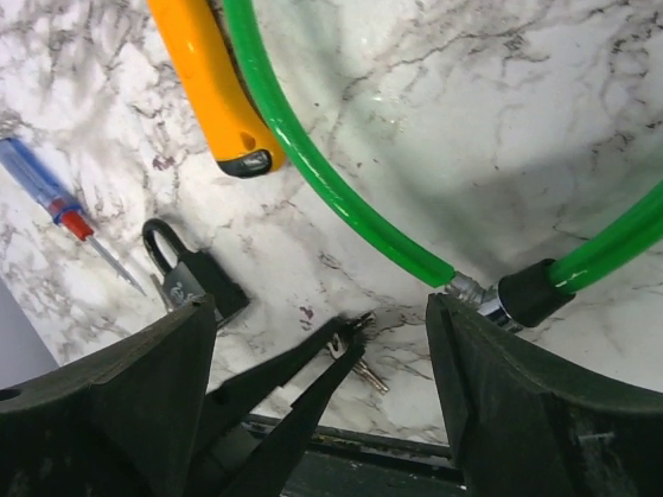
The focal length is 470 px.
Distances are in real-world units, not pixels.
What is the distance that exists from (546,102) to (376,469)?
0.860 feet

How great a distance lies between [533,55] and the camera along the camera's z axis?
0.147 meters

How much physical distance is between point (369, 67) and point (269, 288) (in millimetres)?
154

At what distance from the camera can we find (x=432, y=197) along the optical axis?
19.3cm

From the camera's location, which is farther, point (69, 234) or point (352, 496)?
point (69, 234)

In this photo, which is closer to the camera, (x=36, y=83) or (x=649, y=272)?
(x=649, y=272)

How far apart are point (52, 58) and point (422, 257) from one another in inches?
11.61

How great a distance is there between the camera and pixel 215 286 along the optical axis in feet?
0.979

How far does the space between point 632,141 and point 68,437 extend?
0.164 meters

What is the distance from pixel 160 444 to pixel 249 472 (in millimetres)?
95

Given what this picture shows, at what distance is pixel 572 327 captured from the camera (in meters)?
0.183

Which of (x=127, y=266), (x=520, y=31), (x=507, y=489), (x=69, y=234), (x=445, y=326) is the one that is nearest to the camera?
(x=507, y=489)

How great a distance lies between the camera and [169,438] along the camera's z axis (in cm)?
11.0

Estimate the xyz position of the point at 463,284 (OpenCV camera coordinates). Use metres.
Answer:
(0.052, 0.014, 0.181)

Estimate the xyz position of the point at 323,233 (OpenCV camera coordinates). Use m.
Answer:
(-0.004, -0.008, 0.241)

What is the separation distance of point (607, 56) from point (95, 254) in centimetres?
42.0

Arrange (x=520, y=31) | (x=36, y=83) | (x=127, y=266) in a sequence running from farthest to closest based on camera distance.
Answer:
(x=127, y=266) → (x=36, y=83) → (x=520, y=31)

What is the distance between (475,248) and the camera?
19.2 centimetres

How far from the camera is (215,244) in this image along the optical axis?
0.304 meters

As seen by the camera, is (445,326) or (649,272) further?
(649,272)

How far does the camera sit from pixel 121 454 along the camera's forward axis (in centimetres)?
8.6

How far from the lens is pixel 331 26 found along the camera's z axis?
0.184 m

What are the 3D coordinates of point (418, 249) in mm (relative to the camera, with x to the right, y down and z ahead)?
(34, 0, 182)
